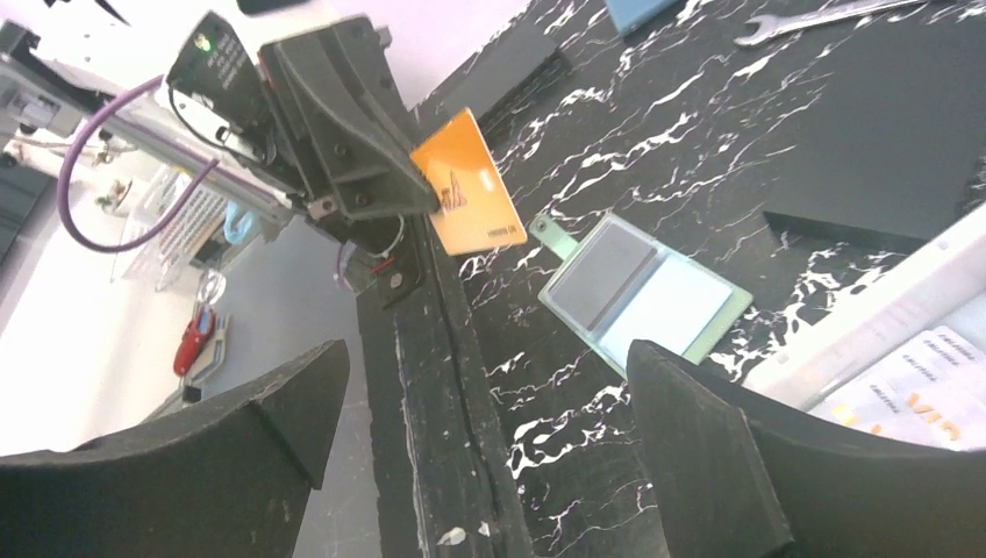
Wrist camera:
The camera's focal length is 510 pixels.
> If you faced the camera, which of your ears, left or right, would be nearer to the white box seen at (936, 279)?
Left
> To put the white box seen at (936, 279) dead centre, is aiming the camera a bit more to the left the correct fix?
No
